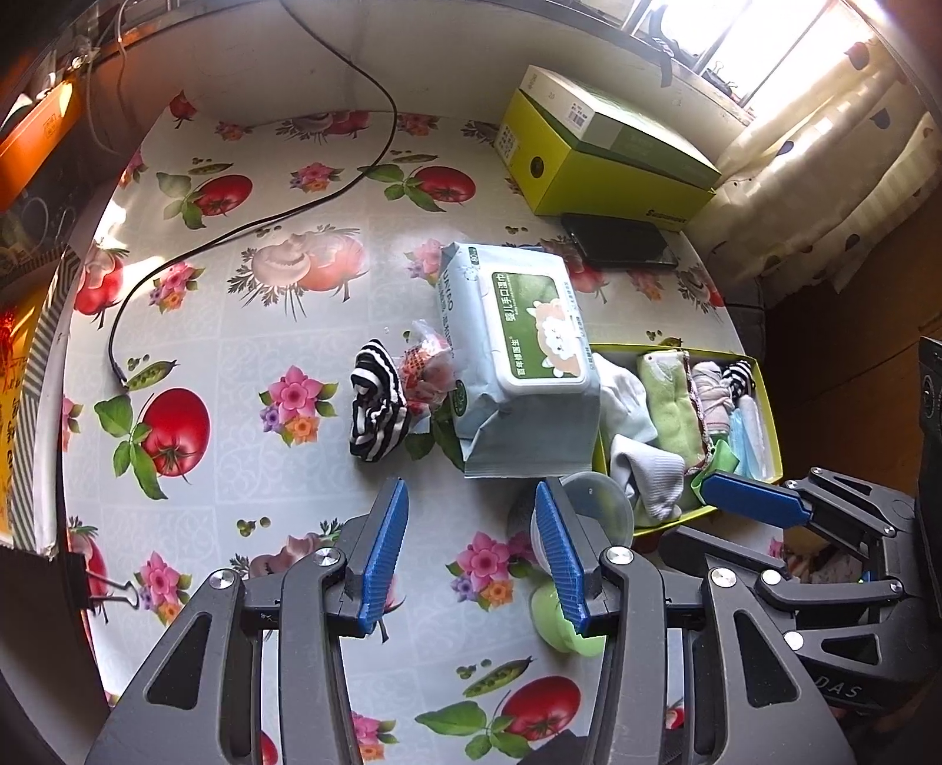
Where the yellow-green box seen at <557, 179> is the reference, is the black-and-white striped sock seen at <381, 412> right or left of it in the photo? left
the spot where the black-and-white striped sock seen at <381, 412> is: what camera-relative move (left/right, up/down, forward/back) gets the green towel seen at <662, 370> there? 22.2 centimeters to the left, 3.2 centimeters down, 7.5 centimeters back
Using the yellow-green box seen at <557, 179> as the baseline, is the black-and-white striped sock farther from the camera or closer to it? closer
